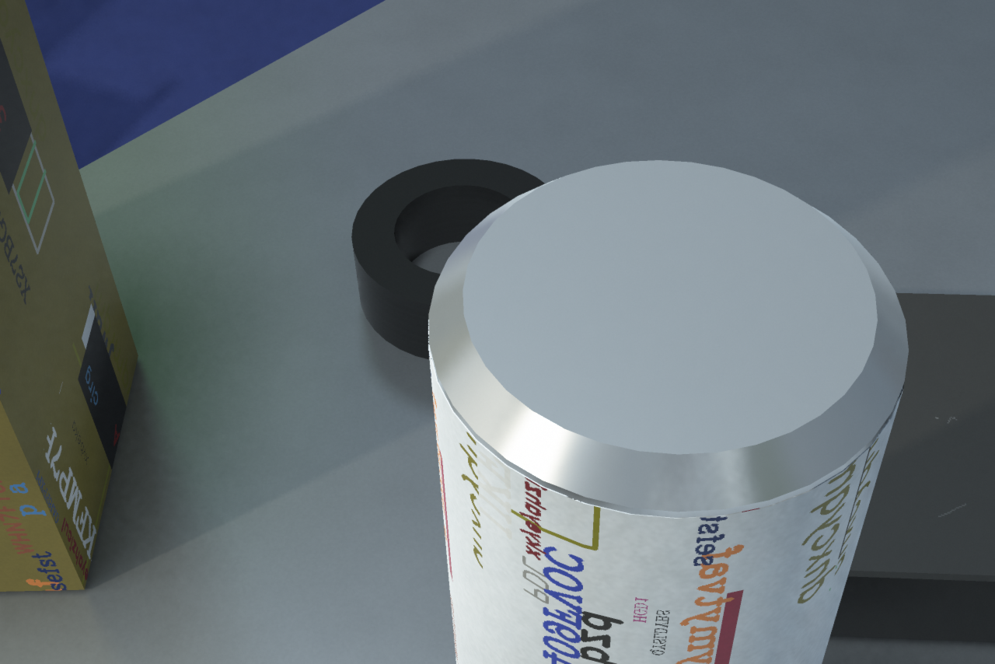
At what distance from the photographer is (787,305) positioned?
147mm

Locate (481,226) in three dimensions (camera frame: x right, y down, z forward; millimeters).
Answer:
(-2, -12, 160)

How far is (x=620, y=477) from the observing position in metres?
0.135

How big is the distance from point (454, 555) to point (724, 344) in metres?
0.047

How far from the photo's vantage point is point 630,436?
13.6 cm

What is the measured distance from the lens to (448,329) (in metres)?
0.149

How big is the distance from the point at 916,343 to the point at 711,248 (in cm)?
15.5

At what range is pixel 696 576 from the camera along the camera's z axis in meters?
0.143

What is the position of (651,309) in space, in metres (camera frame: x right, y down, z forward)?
(0.017, -0.002, 0.148)

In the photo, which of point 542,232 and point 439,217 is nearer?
point 542,232

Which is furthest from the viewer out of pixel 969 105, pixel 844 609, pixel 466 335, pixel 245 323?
pixel 969 105

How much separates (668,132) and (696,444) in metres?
0.256

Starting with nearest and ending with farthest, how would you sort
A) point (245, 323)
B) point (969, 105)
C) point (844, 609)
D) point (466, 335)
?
point (466, 335)
point (844, 609)
point (245, 323)
point (969, 105)

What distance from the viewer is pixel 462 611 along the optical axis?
177mm

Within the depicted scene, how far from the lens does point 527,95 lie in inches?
15.50

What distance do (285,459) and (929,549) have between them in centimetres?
13.8

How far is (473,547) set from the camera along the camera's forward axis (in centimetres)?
15.9

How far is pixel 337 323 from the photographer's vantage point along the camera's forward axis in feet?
1.093

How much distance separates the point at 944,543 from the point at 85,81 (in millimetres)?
1546

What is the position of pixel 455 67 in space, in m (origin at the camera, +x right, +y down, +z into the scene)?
(-0.013, -0.078, 0.404)
